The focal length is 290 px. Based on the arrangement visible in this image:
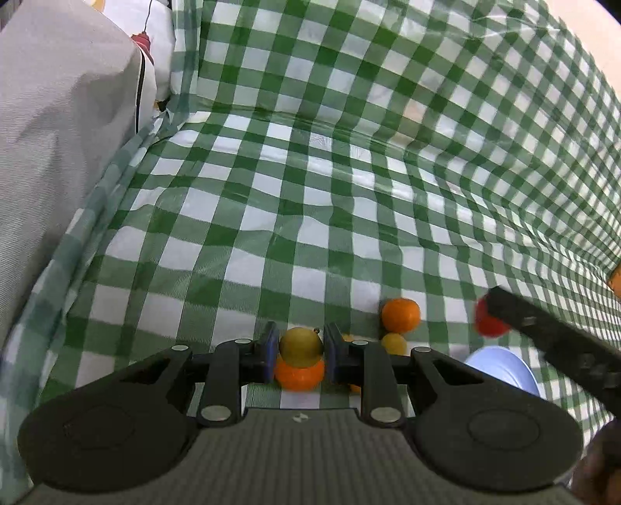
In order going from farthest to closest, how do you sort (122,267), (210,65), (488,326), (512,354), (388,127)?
(388,127) > (210,65) > (512,354) > (122,267) > (488,326)

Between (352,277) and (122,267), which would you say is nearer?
(122,267)

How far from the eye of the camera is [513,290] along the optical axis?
0.363 meters

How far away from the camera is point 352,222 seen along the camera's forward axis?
0.330m

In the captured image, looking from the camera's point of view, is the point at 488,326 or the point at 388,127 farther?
the point at 388,127

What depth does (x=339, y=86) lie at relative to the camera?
0.356 m

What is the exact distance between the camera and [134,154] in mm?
270

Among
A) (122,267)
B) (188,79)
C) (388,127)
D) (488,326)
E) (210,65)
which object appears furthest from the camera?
(388,127)

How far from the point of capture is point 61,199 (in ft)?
0.570

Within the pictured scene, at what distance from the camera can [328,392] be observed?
225 millimetres

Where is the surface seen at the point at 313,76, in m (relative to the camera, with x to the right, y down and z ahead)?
(0.015, -0.254, 0.345)

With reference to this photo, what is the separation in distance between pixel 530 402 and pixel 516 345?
365 millimetres

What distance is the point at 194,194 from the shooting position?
0.901 ft

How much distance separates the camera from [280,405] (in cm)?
20.7

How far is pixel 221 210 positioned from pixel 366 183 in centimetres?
19.9

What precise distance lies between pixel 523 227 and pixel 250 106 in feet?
1.875

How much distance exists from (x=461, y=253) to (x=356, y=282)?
186 mm

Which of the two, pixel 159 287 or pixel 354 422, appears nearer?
pixel 354 422

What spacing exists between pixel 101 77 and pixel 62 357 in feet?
0.782

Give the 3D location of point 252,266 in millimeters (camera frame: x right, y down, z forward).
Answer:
(-45, 7, 260)

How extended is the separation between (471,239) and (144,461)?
0.466 meters

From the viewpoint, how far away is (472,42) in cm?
27.6

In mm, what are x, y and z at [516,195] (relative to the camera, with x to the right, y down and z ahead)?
(445, -132, 471)
